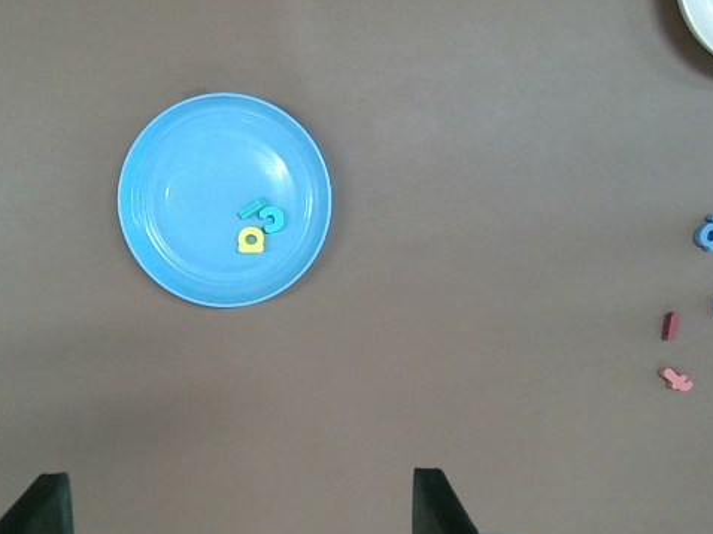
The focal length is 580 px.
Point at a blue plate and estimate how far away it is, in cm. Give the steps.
Location: (173, 169)
Edge pixels: (224, 93), (224, 308)
Size in the image = 308 - 93 = 215 px
Actual size ≈ 19.9 cm
Distance = focal length · actual size / size in the image = 580 · 19.9 / 215 = 53.7 cm
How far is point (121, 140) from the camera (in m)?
0.55
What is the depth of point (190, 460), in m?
0.58
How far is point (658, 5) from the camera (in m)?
0.55
